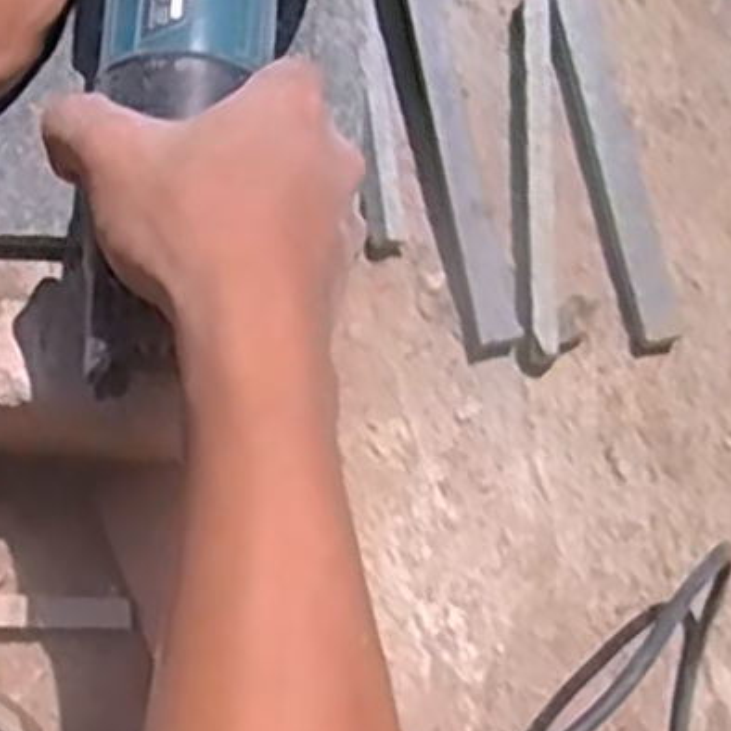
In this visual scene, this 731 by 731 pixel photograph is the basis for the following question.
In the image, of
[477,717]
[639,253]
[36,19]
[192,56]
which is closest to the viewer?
[192,56]

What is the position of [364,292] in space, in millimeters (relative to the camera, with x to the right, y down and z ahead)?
(-1, -33, 571)

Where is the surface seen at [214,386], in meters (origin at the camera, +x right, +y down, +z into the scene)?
(-0.038, 0.005, 0.307)

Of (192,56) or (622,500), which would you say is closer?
(192,56)

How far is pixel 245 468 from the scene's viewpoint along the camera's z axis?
29.1 cm

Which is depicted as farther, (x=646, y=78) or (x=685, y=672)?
(x=646, y=78)

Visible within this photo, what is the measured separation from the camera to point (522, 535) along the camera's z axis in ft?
1.78

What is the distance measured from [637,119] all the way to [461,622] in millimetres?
255

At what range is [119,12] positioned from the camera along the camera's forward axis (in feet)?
1.31

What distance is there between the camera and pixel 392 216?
0.57m

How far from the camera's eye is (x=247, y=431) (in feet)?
0.97

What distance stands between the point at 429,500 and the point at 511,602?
0.06m

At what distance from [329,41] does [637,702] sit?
11.80 inches

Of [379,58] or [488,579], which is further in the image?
[379,58]

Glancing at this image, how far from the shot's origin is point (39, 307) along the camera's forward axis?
18.22 inches

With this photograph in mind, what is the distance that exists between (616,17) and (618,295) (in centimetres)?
14.5

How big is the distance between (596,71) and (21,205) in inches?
11.33

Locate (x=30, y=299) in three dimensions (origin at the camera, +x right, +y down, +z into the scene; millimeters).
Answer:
(-127, -25, 463)

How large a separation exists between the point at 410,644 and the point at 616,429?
0.441 feet

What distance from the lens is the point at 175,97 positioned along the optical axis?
388 millimetres

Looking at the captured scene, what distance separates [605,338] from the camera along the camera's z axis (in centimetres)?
56.9

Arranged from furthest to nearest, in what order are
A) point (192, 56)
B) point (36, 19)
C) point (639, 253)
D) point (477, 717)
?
1. point (639, 253)
2. point (477, 717)
3. point (36, 19)
4. point (192, 56)

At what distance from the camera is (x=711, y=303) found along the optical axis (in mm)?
581
